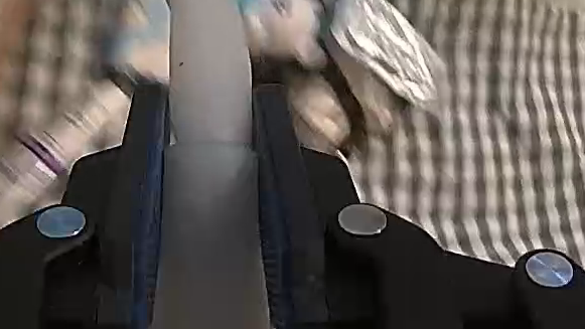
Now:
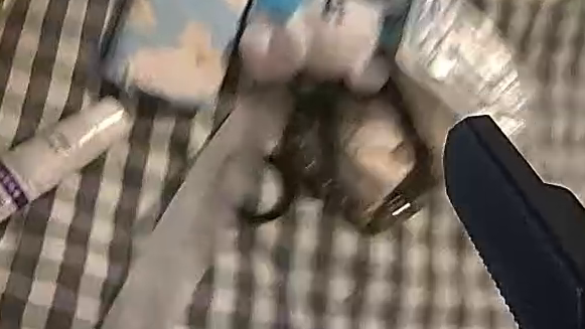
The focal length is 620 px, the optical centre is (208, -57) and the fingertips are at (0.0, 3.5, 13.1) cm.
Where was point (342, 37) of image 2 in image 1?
[289, 26]
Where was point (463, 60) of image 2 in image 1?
[381, 42]
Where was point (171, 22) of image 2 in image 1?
[158, 21]
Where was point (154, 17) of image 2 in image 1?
[145, 18]
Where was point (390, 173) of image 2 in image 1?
[332, 131]
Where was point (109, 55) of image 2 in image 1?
[109, 50]
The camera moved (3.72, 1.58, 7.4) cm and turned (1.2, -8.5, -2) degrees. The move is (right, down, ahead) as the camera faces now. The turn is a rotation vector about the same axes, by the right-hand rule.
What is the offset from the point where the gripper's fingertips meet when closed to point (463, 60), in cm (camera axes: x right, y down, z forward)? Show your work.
In image 1: (381, 42)
Lens distortion: too large to triangulate
Depth by eye: about 27.5 cm
Right of the camera: about 12.2 cm
Down from the camera: about 5.6 cm
Offset = (right, down, depth) - fingertips = (12.2, 5.6, 27.5) - (0.0, 3.5, 13.1) = (12.2, 2.1, 14.4) cm
Between the fingers? no
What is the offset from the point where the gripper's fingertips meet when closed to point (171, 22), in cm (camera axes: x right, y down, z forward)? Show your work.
In image 1: (158, 21)
Lens distortion: small
Corrected for the turn = (158, 21) rotated by (-1.2, 8.5, 2) degrees = (247, 34)
Shift in x = 247 - 171 = 76 px
Pixels from centre = 247 - 208 = 39 px
Depth = (focal length * move right - pixels from centre * move ahead) / shift = (620 * 3.72 - 39 * 7.4) / 76 = (2306.4 - 288.6) / 76 = 2017.8 / 76 = 26.6 cm
Right of the camera = (x - centre x) * depth / focal length = (171 - 208) * 26.6 / 620 = -1.6 cm
Down from the camera = (y - centre y) * depth / focal length = (22 - (-57)) * 26.6 / 620 = 3.4 cm
Offset = (right, down, depth) - fingertips = (-1.6, 3.4, 26.6) - (0.0, 3.5, 13.1) = (-1.6, -0.1, 13.5) cm
Between the fingers? no
